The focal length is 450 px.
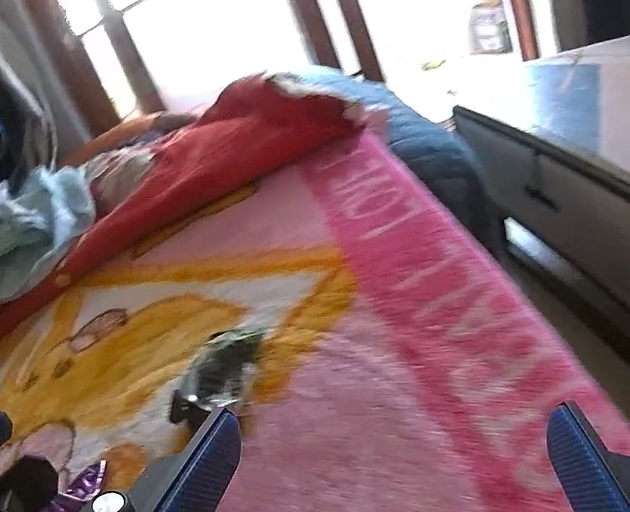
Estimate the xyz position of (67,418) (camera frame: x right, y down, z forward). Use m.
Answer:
(-0.206, 0.122, 0.305)

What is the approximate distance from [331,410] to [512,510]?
106 millimetres

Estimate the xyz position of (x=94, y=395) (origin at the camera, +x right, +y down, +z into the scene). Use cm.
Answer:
(-17.9, 10.4, 31.3)

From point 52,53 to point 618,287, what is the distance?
68.43 inches

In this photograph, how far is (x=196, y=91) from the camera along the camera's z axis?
153.4 centimetres

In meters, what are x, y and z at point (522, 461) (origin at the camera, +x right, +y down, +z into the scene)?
(0.086, 0.086, 0.159)

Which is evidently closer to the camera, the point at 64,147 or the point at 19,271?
the point at 19,271

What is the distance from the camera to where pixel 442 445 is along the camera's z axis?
181 millimetres

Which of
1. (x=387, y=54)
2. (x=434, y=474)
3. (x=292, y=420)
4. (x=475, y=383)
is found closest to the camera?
(x=434, y=474)

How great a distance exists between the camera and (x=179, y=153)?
1.782 ft

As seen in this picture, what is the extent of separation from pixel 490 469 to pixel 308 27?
61.66 inches

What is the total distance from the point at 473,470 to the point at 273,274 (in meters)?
0.214

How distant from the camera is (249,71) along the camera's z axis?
61.18 inches

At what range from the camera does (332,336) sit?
0.265 metres

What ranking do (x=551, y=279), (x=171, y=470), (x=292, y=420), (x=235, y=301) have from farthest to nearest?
1. (x=551, y=279)
2. (x=235, y=301)
3. (x=292, y=420)
4. (x=171, y=470)

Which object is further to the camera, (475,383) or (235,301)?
(235,301)

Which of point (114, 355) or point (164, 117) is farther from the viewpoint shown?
point (164, 117)

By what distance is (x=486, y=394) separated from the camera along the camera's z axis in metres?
0.193

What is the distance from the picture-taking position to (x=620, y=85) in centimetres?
70.2

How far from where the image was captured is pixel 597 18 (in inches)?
50.94

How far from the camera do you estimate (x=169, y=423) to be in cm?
25.9

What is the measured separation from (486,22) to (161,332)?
2875mm

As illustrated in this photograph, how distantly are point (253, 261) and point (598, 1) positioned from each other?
5.683ft
